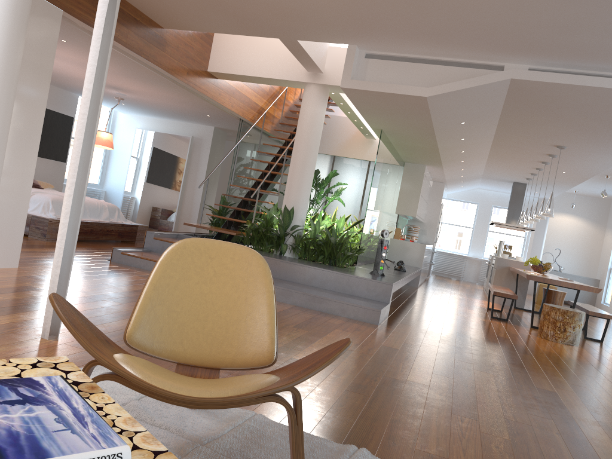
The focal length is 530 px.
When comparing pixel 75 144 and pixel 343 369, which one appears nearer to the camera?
pixel 75 144

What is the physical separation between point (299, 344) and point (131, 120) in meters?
8.79

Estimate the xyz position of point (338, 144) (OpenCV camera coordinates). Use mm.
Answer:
(673, -1748, 10958)

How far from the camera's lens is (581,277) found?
1281 centimetres

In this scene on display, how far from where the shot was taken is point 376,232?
8.33 meters

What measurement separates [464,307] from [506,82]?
399cm

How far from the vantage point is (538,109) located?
5771 mm

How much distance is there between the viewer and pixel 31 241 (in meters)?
6.39

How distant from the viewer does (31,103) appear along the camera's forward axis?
14.6ft

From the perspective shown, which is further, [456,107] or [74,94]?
[74,94]

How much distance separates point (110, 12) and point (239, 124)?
228 inches

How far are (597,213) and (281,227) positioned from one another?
10041 millimetres

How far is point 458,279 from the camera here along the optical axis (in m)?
14.5

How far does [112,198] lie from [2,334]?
8900 mm

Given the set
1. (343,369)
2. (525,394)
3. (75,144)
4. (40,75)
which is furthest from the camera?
(40,75)

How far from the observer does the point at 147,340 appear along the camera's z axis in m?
1.90

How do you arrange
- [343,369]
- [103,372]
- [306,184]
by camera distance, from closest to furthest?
[103,372] → [343,369] → [306,184]

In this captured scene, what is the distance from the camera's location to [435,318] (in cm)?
634

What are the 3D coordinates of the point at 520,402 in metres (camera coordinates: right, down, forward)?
(1.35, 1.09, 3.34)

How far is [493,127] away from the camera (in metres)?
6.92

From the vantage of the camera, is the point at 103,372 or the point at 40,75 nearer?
the point at 103,372

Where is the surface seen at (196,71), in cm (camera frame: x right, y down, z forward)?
(-141, -204, 683)

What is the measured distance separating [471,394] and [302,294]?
2336mm
